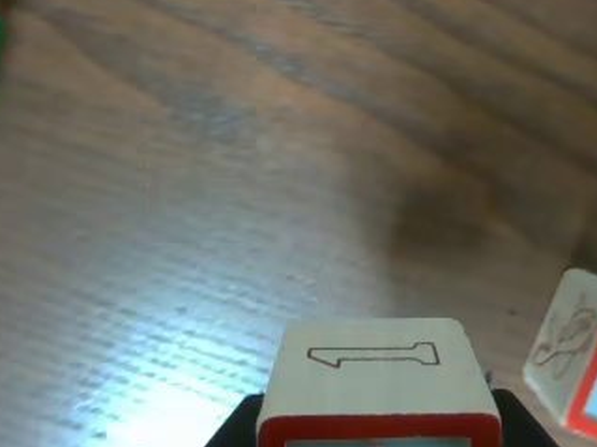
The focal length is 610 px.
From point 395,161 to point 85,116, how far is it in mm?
75

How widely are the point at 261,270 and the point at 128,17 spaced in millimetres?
67

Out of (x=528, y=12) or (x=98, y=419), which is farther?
(x=98, y=419)

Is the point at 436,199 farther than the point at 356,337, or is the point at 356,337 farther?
the point at 436,199

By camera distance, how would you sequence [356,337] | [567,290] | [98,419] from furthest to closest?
[98,419] → [567,290] → [356,337]

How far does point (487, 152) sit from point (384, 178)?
2.6 centimetres

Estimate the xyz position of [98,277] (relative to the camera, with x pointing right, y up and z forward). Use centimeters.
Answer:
(-4.8, -1.3, 15.5)

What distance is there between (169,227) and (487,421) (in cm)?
9.9

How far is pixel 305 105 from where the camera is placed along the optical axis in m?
0.145

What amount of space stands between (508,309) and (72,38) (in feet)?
0.403

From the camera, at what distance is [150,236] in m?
0.152

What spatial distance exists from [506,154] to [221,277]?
0.075m

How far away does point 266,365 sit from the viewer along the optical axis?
15.3cm

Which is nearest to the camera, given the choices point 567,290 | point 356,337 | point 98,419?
point 356,337

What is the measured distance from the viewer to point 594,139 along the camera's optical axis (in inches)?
5.46

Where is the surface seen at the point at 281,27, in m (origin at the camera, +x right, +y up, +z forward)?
(-0.004, 0.046, 0.144)

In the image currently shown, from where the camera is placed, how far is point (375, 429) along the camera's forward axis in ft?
0.240

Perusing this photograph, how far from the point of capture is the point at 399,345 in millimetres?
91

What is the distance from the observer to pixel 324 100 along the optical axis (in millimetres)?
144

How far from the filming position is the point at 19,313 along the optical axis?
158 mm

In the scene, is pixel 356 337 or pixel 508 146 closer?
pixel 356 337

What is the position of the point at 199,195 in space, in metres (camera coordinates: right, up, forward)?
(-0.023, 0.007, 0.150)

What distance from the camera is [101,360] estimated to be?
0.157m
